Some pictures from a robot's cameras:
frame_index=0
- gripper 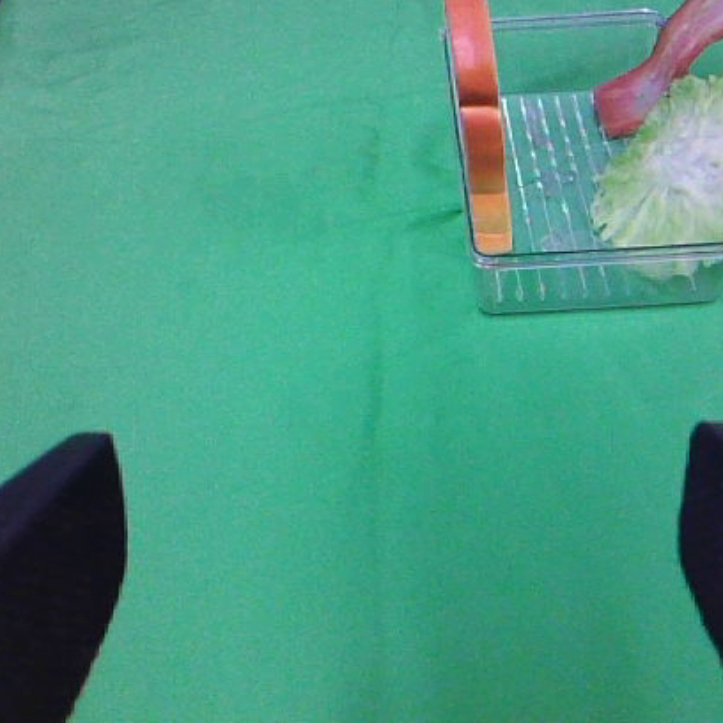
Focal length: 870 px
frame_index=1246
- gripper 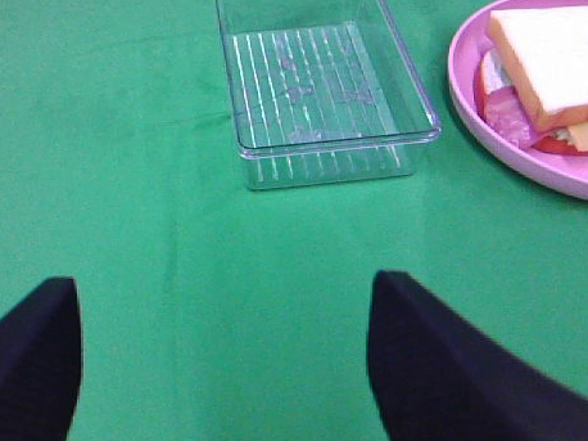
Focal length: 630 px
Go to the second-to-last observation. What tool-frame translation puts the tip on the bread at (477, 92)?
right: 0.038m; up: 0.006m; forward: 0.274m
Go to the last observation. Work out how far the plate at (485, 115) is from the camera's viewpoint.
approx. 0.460m
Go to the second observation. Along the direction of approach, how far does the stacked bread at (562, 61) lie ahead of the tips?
approx. 0.327m
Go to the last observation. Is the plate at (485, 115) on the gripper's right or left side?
right
